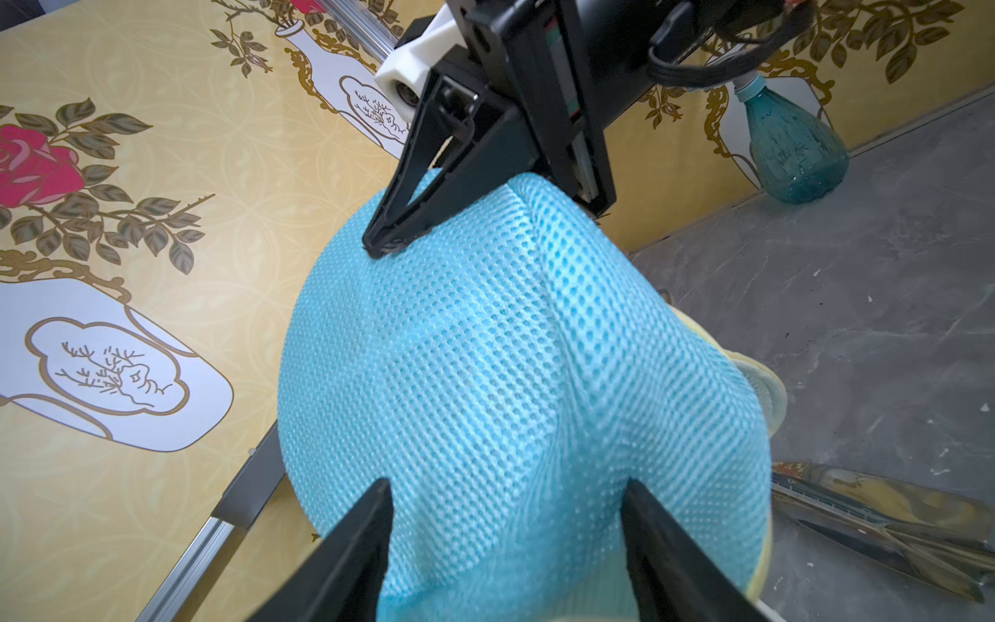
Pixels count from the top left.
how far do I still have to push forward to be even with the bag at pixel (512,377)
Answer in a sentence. Projected onto the approach axis, the distance from the fingertips to the bag at pixel (512,377) comes to 0.8 inches.
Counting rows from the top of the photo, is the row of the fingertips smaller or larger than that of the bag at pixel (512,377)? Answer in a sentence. The row number is larger for the fingertips.
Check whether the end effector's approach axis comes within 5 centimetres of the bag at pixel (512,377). yes
